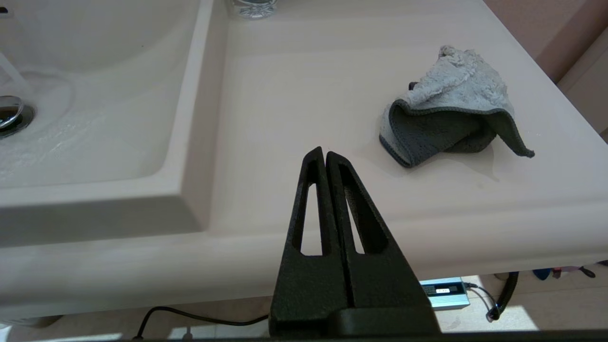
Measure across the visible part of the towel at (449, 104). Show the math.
Actual size: about 10.6 cm
Endpoints: (384, 110), (508, 99)
Size in the image = sqrt((508 - 384)^2 + (110 - 99)^2) = 124 px
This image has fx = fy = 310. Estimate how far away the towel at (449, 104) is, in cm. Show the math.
Depth = focal length * actual size / size in the image = 310 * 10.6 / 124 = 26.5 cm
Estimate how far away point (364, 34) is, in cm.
37.8
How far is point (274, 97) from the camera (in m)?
0.32
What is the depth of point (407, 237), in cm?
24.0
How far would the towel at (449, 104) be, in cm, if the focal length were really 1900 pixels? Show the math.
Depth = focal length * actual size / size in the image = 1900 * 10.6 / 124 = 162.4 cm
